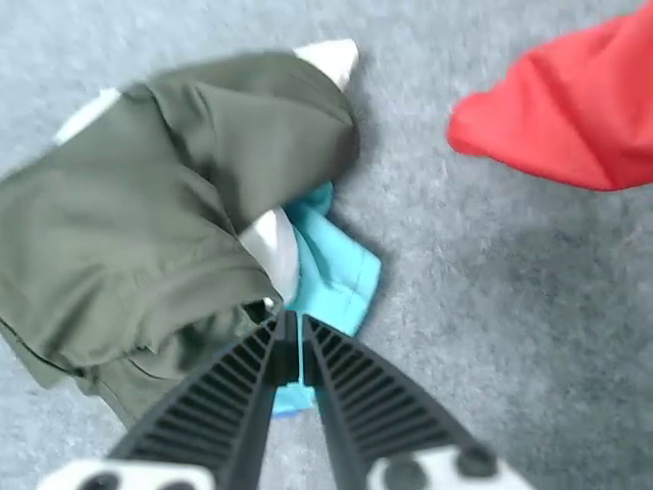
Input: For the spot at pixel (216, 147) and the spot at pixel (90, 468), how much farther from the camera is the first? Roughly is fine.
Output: The offset in depth of the spot at pixel (216, 147) relative to the spot at pixel (90, 468) is 18 cm.
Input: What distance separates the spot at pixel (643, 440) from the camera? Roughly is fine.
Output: From the viewpoint of this photo, the spot at pixel (643, 440) is 23 cm away.
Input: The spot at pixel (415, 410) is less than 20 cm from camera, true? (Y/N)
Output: Y
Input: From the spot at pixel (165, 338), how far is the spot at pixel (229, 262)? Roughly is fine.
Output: The spot at pixel (165, 338) and the spot at pixel (229, 262) sit about 6 cm from each other.
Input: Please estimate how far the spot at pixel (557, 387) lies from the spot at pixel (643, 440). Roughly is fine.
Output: Going straight from the spot at pixel (557, 387) to the spot at pixel (643, 440) covers 5 cm.
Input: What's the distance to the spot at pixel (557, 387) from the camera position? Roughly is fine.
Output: The estimated depth of the spot at pixel (557, 387) from the camera is 25 cm.
